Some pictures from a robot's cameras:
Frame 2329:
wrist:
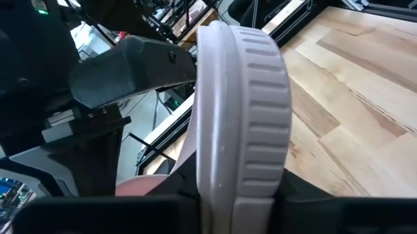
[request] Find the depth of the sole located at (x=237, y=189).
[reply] 2.4 inches
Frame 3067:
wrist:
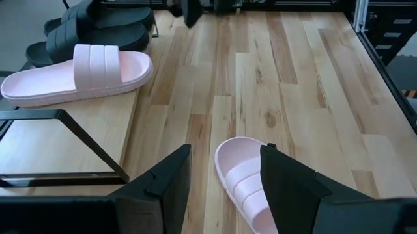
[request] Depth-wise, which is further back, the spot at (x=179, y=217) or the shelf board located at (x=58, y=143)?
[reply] The shelf board located at (x=58, y=143)
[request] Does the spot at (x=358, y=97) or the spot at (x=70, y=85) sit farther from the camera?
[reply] The spot at (x=358, y=97)
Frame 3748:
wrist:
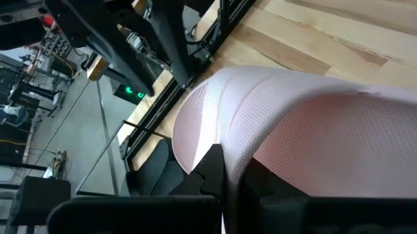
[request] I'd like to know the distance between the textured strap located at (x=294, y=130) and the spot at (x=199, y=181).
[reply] 3.7 inches
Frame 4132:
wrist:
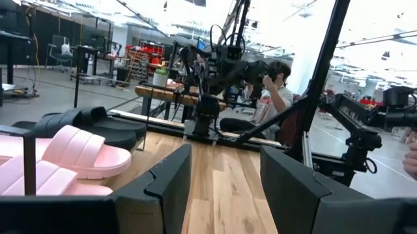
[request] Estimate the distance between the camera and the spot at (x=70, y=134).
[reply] 13.9 inches
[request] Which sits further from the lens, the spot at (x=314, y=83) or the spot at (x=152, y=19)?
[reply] The spot at (x=152, y=19)
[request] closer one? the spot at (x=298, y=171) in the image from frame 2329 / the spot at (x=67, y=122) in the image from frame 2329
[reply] The spot at (x=67, y=122) in the image from frame 2329
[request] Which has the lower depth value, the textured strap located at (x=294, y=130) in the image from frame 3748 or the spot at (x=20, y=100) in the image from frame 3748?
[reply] The textured strap located at (x=294, y=130) in the image from frame 3748
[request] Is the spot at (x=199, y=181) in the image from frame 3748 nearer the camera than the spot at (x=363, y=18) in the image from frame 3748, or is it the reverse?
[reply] The spot at (x=199, y=181) in the image from frame 3748
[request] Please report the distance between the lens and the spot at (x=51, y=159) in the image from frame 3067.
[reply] 11.5 inches
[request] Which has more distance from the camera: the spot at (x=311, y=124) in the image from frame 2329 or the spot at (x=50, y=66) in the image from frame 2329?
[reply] The spot at (x=311, y=124) in the image from frame 2329
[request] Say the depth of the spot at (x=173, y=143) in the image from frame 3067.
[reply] 14.4 inches
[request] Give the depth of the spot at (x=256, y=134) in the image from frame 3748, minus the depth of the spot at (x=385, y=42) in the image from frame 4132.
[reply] -161.8 inches
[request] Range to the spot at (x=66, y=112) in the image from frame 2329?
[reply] 4.3 inches
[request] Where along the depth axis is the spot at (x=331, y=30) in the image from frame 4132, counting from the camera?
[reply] 27.0 inches
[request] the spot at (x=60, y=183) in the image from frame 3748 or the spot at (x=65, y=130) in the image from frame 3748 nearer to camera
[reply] The spot at (x=60, y=183) in the image from frame 3748
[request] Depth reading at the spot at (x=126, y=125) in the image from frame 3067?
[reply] 13.3 inches
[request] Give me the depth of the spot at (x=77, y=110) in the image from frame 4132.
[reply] 19.0 inches
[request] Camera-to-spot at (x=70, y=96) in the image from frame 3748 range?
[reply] 202.7 inches
